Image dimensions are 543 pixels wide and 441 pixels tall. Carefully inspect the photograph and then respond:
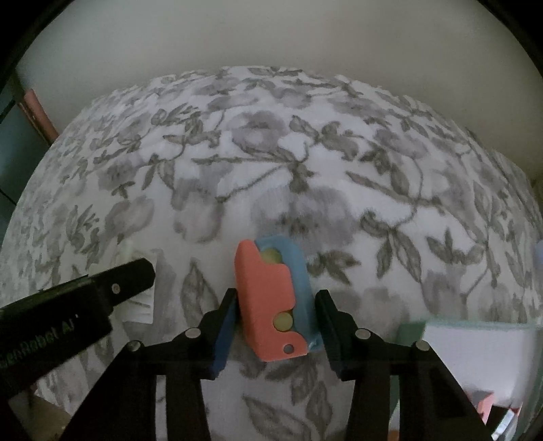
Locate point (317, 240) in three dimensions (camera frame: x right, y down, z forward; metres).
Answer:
(0.029, 0.001, 0.143)

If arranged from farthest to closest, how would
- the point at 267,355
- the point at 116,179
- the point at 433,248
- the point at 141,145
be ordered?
the point at 141,145 → the point at 116,179 → the point at 433,248 → the point at 267,355

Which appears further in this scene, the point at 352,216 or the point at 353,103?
the point at 353,103

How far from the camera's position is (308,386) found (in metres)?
0.106

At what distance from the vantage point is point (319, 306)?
3.85 inches

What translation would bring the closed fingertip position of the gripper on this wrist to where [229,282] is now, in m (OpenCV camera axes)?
(-0.031, -0.008, 0.005)

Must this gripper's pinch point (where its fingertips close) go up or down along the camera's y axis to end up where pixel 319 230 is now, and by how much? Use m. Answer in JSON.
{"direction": "up", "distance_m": 0.042}

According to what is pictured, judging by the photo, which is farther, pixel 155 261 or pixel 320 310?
pixel 155 261

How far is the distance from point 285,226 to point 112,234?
0.536ft

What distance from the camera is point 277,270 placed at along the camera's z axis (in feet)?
0.356

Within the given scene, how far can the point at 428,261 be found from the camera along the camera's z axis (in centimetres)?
13.1

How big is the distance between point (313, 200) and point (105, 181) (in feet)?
0.772

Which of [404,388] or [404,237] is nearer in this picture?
[404,388]

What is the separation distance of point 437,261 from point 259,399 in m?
0.165

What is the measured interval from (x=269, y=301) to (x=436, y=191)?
18.2 centimetres

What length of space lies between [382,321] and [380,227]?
0.068 meters

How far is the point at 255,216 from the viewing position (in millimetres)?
153

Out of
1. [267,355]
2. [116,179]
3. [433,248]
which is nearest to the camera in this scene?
[267,355]

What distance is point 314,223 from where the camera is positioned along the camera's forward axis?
14.7 cm

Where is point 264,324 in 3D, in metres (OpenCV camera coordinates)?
(-0.005, 0.042, 0.098)

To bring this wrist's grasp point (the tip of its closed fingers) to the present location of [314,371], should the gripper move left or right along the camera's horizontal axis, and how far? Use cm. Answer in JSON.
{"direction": "right", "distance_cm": 2.3}

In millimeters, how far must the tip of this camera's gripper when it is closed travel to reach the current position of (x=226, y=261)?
42

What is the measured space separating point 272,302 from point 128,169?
0.214 meters

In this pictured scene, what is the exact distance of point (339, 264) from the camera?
0.136 metres

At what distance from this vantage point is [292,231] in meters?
0.146

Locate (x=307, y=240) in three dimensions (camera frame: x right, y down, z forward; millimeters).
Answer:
(22, 1, 143)

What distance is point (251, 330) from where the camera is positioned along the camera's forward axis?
0.324ft
